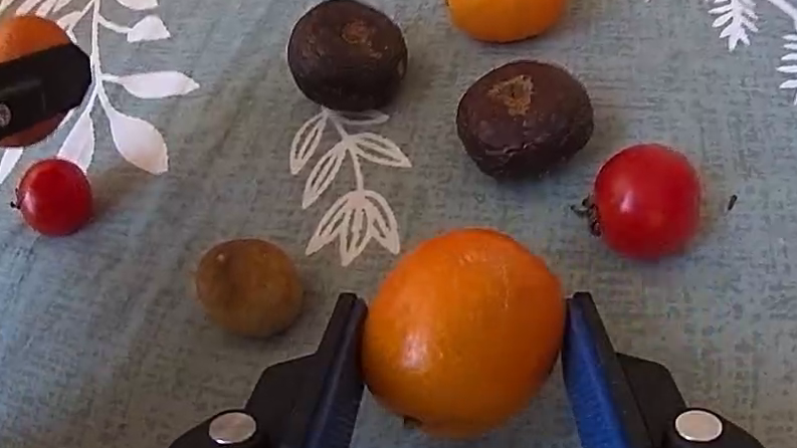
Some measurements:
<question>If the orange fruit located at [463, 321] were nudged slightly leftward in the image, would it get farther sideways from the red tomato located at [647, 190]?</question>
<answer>Yes.</answer>
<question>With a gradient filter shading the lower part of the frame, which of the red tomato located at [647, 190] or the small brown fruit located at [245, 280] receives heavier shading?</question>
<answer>The small brown fruit.</answer>
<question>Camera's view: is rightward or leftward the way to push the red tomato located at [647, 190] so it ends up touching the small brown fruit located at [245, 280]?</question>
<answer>Leftward.</answer>
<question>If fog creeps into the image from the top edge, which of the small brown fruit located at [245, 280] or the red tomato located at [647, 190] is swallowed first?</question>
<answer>The red tomato.</answer>
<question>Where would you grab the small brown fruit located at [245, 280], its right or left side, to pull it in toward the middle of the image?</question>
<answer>Right.</answer>
